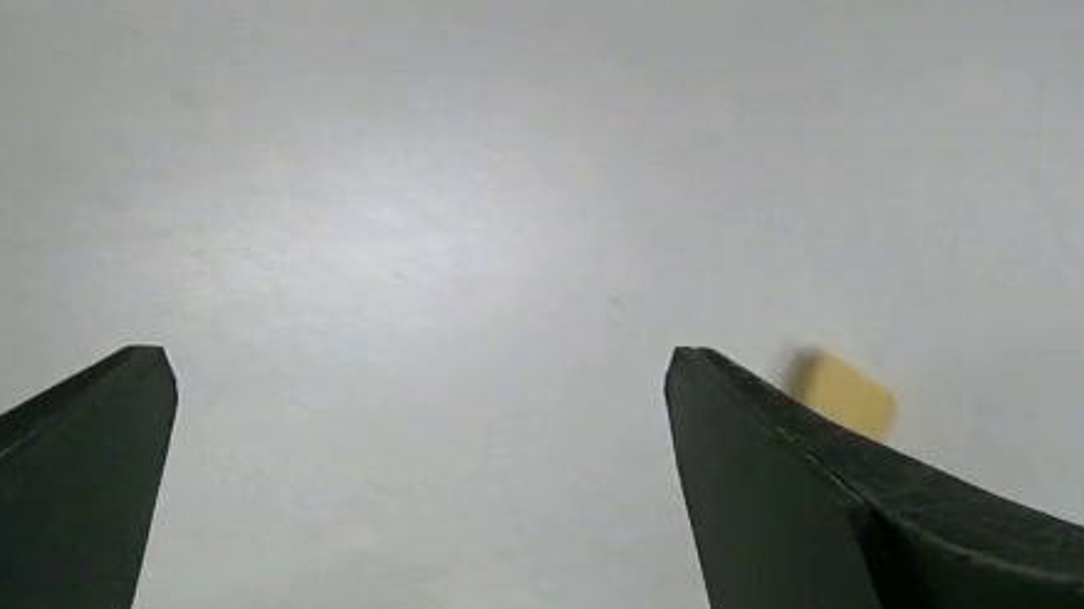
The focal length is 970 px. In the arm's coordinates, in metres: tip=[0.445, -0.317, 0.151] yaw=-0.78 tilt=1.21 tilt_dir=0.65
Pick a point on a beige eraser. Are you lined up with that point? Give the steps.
Beige eraser: at (830, 384)
Where the gripper would land if it went straight down: (273, 451)
Offset right in the picture ≈ 0.175 m
Offset up in the picture ≈ 0.024 m
Picture right, in the arm's axes = (cos(yaw), sin(yaw)) = (cos(-0.78), sin(-0.78)) = (0.711, -0.703)
Picture up, in the arm's axes = (-sin(yaw), cos(yaw)) = (0.703, 0.711)
Move = offset right * picture right + offset up * picture up = 0.175 * (0.711, -0.703) + 0.024 * (0.703, 0.711) = (0.141, -0.106) m
Goal = tip + move = (0.445, -0.317) + (0.141, -0.106) = (0.586, -0.423) m
Length of the move = sqrt(0.141^2 + (-0.106)^2) = 0.176 m
Lined up (within 0.02 m)? 0.176 >= 0.02, so no
